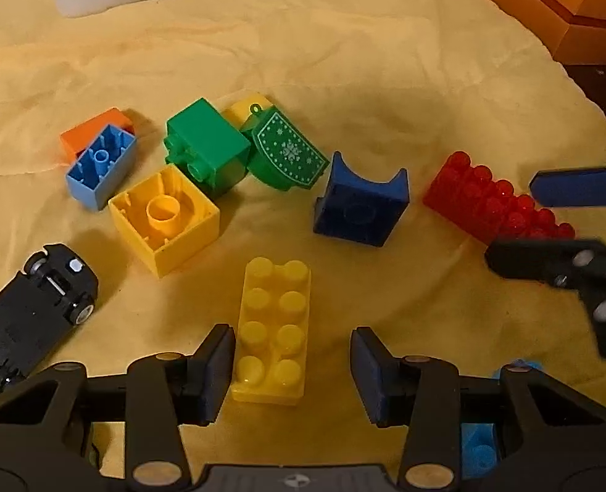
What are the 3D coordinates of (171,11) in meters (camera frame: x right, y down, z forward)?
(-0.087, -0.157, 0.272)

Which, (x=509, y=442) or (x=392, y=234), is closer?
(x=509, y=442)

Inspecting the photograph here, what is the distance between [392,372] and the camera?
11.0cm

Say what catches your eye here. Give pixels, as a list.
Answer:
- light-blue brick (478, 453)

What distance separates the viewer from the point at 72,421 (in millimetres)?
74

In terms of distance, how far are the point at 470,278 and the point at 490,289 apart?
0.034 feet

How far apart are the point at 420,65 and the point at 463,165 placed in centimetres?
10.3

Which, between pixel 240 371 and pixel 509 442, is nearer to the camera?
pixel 509 442

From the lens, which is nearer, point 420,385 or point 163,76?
point 420,385

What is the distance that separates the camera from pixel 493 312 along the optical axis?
184 millimetres

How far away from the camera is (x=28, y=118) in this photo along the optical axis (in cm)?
20.4

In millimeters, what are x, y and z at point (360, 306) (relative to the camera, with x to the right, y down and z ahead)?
(23, 24, 179)

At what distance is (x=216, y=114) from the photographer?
183mm

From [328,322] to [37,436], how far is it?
0.123m

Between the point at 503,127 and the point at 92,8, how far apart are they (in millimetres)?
283

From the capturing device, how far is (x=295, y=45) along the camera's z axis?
10.36 inches

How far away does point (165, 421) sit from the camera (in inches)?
2.95

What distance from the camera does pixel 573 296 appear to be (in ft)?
0.636
